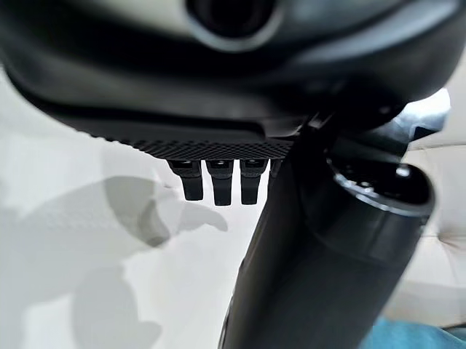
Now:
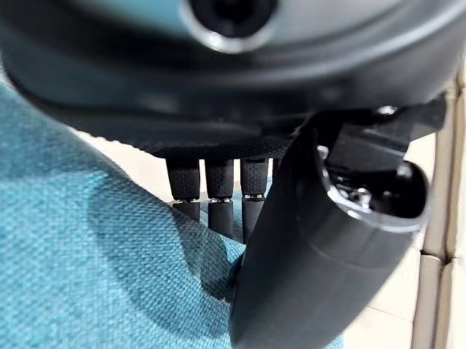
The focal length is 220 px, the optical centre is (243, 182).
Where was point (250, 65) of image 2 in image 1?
moved
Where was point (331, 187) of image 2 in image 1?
moved
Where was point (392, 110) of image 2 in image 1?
moved
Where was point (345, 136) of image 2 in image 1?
moved
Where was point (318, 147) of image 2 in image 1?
moved
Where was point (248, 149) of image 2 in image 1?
on the gripper
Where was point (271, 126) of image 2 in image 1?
on the gripper
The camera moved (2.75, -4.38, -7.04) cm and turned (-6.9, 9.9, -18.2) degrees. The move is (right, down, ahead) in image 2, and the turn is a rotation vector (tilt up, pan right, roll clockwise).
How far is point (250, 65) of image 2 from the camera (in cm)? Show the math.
In image 1: it moved, so can't triangulate
Estimated depth: about 4.8 cm
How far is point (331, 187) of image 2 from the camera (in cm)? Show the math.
In image 1: it moved, so can't triangulate
Estimated depth: about 5.5 cm
